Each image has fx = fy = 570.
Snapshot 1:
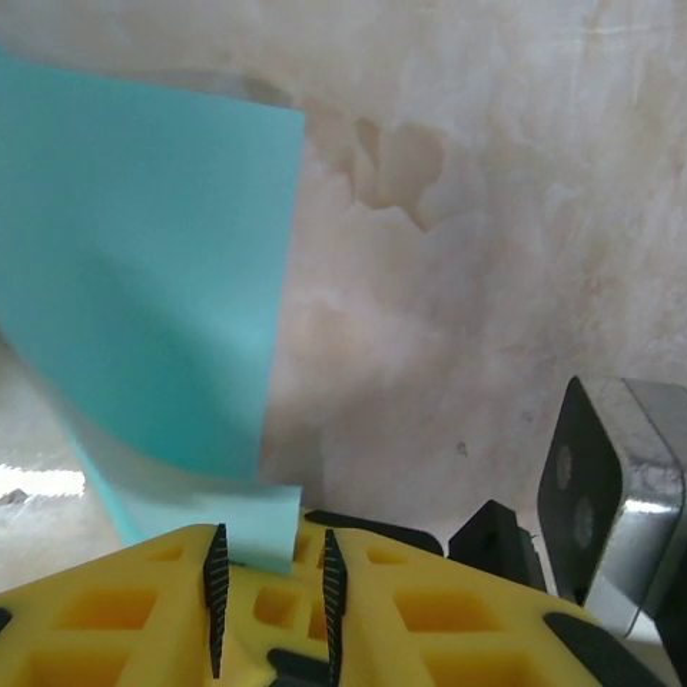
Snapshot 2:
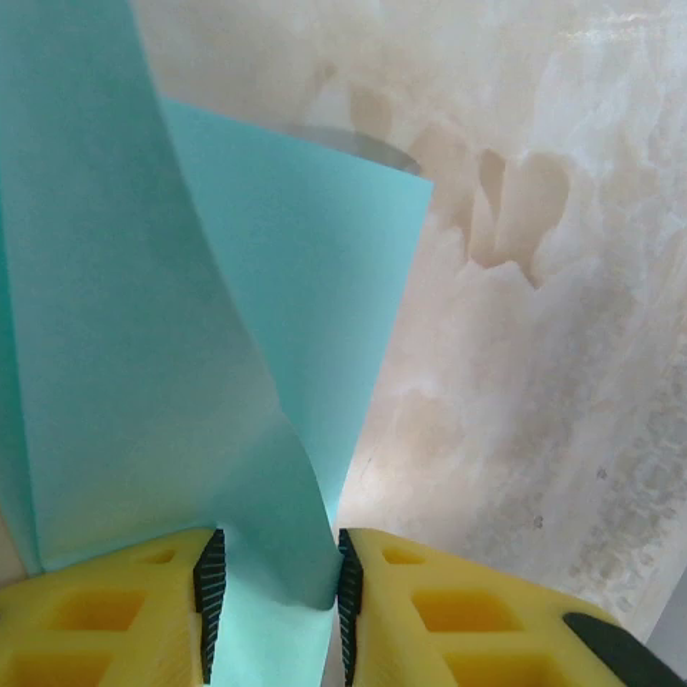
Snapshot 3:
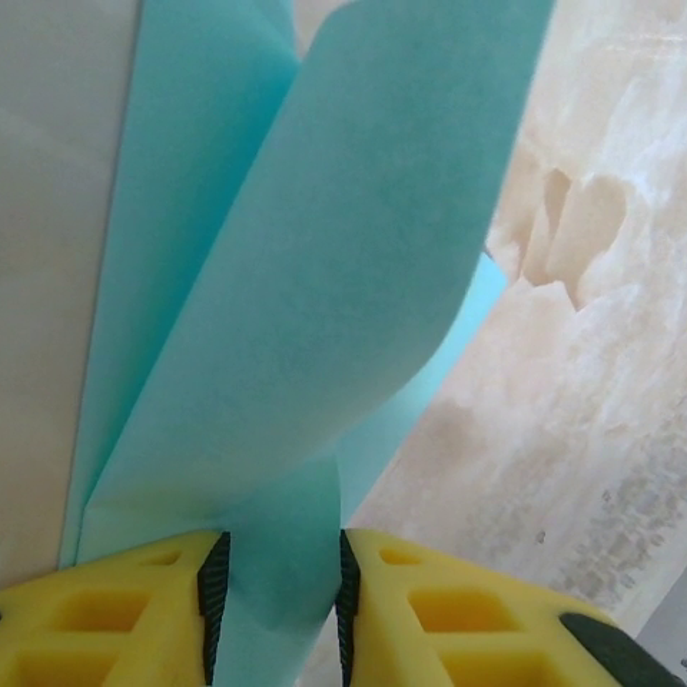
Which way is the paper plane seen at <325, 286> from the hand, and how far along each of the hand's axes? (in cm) 0.5 to the right, then 5.1 up, then 1.1 back
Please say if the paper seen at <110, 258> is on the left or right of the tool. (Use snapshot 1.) left
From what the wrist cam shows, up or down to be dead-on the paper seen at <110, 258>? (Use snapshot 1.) up
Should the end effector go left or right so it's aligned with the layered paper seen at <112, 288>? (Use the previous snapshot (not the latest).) left
